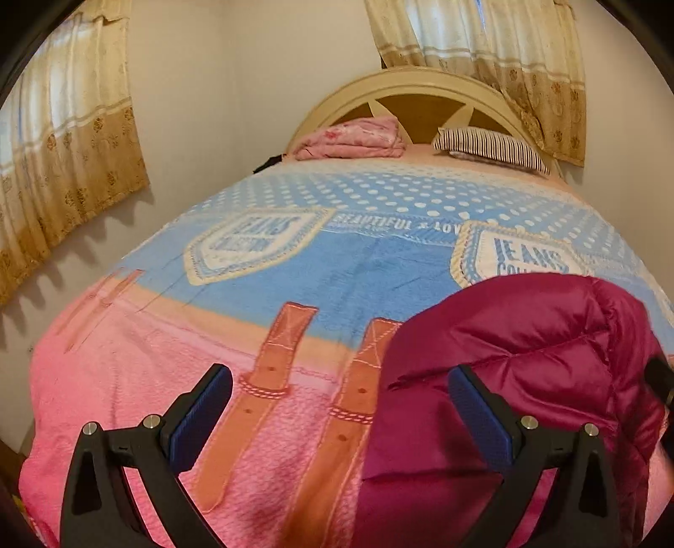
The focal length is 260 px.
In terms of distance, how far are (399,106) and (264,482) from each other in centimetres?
177.1

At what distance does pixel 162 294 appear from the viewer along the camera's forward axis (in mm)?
400

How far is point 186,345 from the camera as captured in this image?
0.30 m

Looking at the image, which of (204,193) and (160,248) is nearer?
(160,248)

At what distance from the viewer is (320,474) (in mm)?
178

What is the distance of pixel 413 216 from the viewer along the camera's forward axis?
0.55 meters

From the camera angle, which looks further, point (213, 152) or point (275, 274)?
point (213, 152)

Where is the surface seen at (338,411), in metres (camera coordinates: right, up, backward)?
(-0.001, -0.115, -0.226)

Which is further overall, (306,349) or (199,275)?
(199,275)

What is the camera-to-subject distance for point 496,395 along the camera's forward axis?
2.99 inches

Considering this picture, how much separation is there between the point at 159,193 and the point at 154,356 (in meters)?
1.52

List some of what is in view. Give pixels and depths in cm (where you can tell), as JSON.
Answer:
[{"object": "magenta quilted puffer jacket", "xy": [527, 371]}, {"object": "cream headboard", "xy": [422, 84], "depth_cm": 114.7}, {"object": "striped pillow", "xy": [493, 147], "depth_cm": 99.9}, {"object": "folded pink blanket", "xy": [354, 138], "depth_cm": 114.1}]

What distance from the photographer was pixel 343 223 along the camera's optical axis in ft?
1.75

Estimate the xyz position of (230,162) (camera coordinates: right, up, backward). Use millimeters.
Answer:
(-889, 1043, -1811)

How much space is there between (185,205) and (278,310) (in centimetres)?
165.8

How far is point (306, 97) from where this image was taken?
146.4 centimetres

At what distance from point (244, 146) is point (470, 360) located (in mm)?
2298

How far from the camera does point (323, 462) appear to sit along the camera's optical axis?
0.614 ft
